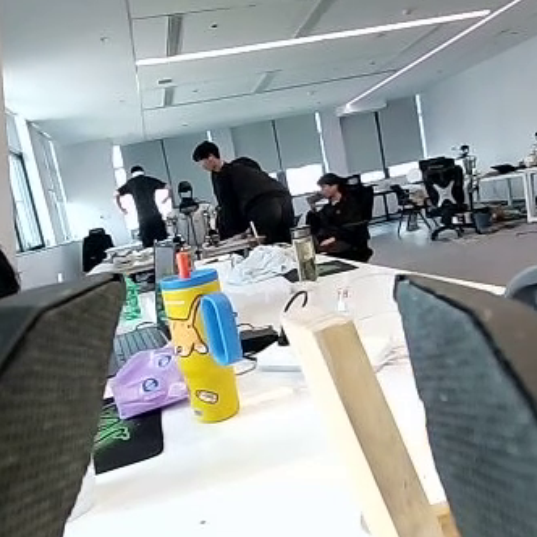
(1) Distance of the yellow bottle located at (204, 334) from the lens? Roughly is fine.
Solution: The yellow bottle located at (204, 334) lies at roughly 66cm from the camera.
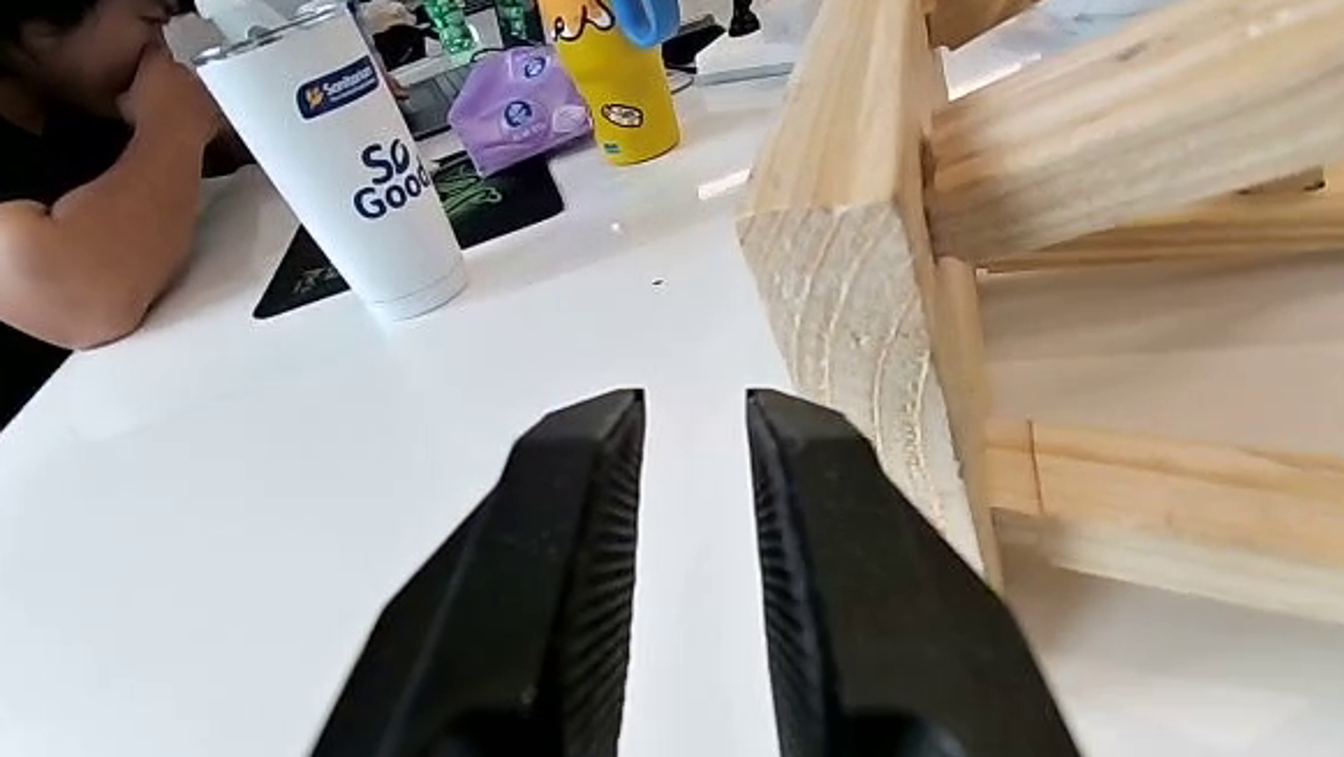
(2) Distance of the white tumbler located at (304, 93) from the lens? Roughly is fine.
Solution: The white tumbler located at (304, 93) lies at roughly 36cm from the camera.
